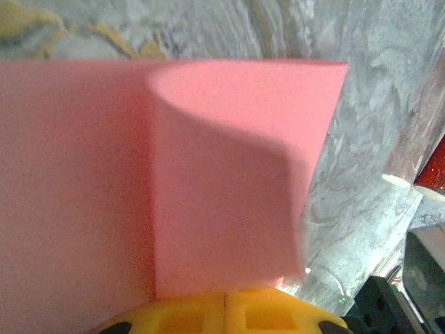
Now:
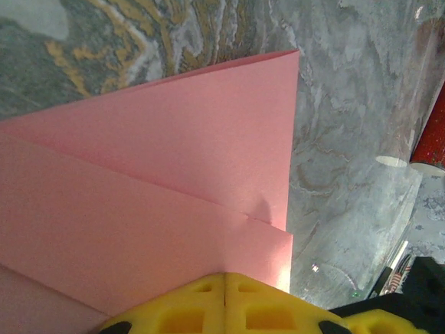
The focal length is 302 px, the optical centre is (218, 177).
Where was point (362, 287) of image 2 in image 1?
[350, 293]
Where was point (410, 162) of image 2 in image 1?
[414, 184]
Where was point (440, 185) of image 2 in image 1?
[439, 205]
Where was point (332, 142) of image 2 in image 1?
[344, 180]
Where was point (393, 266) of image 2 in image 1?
[382, 276]
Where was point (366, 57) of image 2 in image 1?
[388, 104]
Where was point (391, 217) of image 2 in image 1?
[388, 233]
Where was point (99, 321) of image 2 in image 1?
on the gripper
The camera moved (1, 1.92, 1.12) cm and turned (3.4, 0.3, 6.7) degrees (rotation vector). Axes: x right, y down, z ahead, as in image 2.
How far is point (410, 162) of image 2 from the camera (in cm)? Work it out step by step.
Match in image 1: (414, 184)
Lens distortion: small
Corrected for the turn = (414, 184) rotated by (-3.4, -0.3, -6.7) degrees = (412, 179)
Parallax in y = 179 - 162 = 17 px
Pixels from centre = 179 - 177 = 2 px
Depth = (focal length × move down - pixels from centre × move ahead) / parallax = (302 × 1.92 - 2 × 1.12) / 17 = (579.84 - 2.24) / 17 = 577.6 / 17 = 34.0 cm
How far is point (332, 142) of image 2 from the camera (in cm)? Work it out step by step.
Match in image 1: (344, 180)
Lens distortion: small
Corrected for the turn = (344, 180) rotated by (-3.4, -0.3, -6.7) degrees = (343, 183)
Parallax in y = 183 - 142 = 41 px
Pixels from centre = 183 - 177 = 6 px
Depth = (focal length × move down - pixels from centre × move ahead) / parallax = (302 × 1.92 - 6 × 1.12) / 41 = (579.84 - 6.72) / 41 = 573.12 / 41 = 14.0 cm
